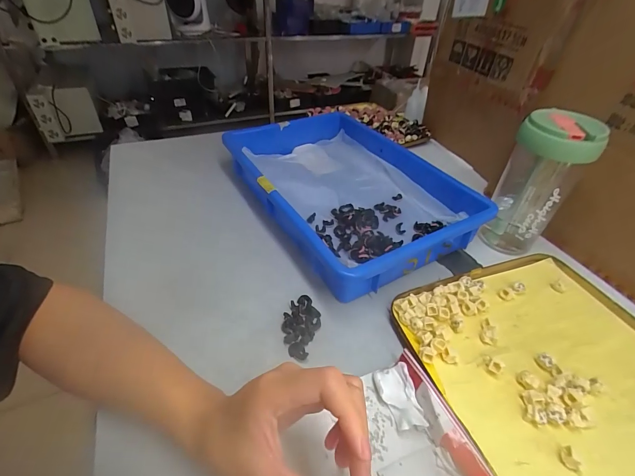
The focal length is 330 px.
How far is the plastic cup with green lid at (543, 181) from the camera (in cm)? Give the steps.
Edges: (581, 113), (484, 242)
True span: about 20.2 cm
Apparent span = sqrt((581 - 484)^2 + (242 - 113)^2) = 161 px
Depth = focal length * true span / apparent span = 330 * 20.2 / 161 = 41.4 cm
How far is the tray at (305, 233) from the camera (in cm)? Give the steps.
Edges: (222, 135), (496, 213)
True span: about 42.9 cm
Apparent span = sqrt((496 - 222)^2 + (213 - 135)^2) = 285 px
Depth = focal length * true span / apparent span = 330 * 42.9 / 285 = 49.7 cm
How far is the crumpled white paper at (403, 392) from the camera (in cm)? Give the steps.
Edges: (398, 362), (423, 429)
True span: about 6.1 cm
Apparent span = sqrt((423 - 398)^2 + (429 - 362)^2) = 72 px
Depth = focal length * true span / apparent span = 330 * 6.1 / 72 = 28.0 cm
